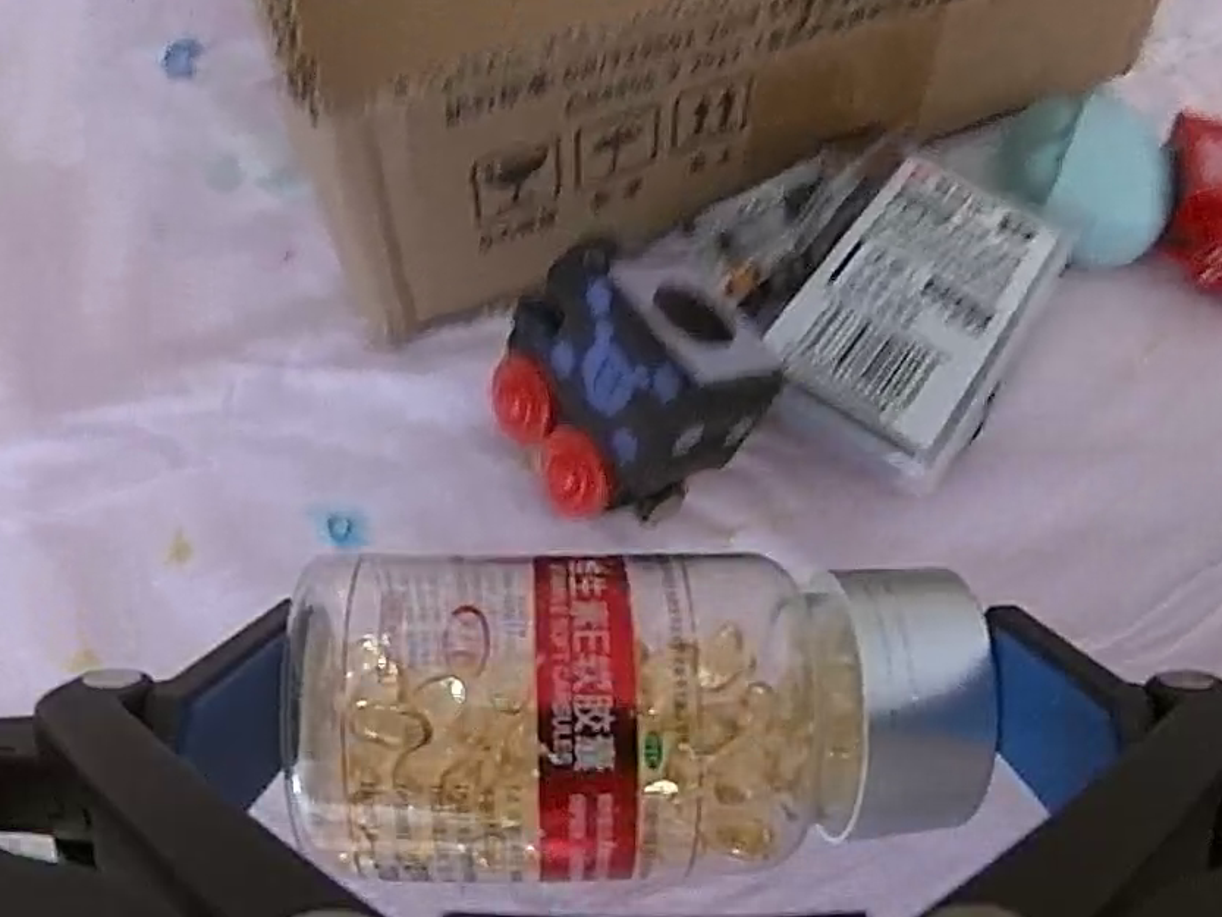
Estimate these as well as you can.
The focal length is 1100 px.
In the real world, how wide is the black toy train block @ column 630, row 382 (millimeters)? About 52 millimeters.
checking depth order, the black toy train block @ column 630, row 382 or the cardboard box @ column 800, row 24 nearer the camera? The black toy train block.
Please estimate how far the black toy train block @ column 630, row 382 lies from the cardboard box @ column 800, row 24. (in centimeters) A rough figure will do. About 9 centimeters.
